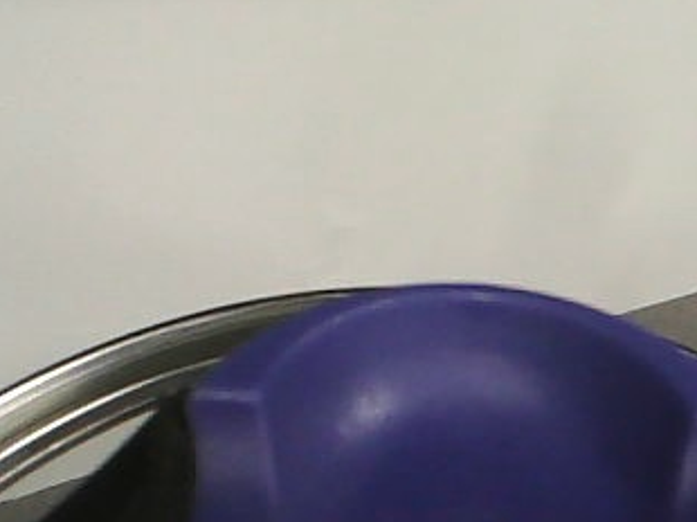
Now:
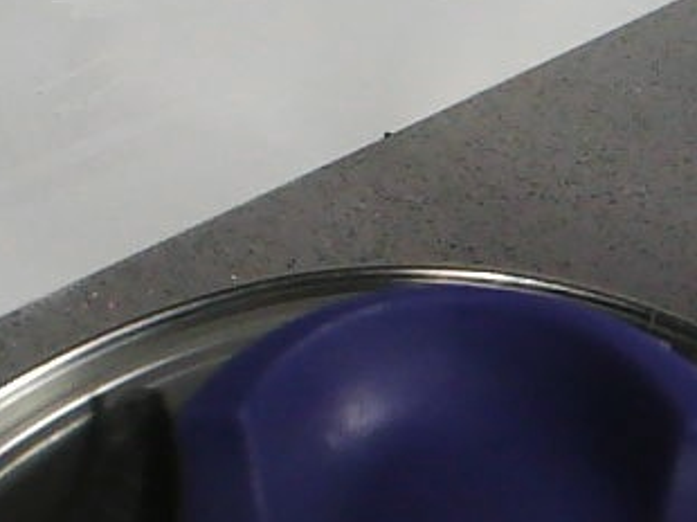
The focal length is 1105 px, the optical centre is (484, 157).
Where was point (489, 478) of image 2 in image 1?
moved
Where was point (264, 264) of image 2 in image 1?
hidden
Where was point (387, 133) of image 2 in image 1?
hidden
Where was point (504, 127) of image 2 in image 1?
hidden
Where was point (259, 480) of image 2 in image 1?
on the gripper
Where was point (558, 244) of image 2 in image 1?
hidden
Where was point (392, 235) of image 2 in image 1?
hidden
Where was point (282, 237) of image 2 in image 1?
hidden
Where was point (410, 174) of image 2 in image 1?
hidden
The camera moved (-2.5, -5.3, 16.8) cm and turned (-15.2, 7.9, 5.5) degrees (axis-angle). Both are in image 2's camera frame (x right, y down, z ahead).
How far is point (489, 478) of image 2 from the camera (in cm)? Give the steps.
In image 1: it moved, so can't triangulate
Estimated depth ≈ 10.5 cm
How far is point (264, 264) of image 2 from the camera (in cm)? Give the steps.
In image 1: hidden, so can't triangulate
Estimated depth ≈ 41.6 cm
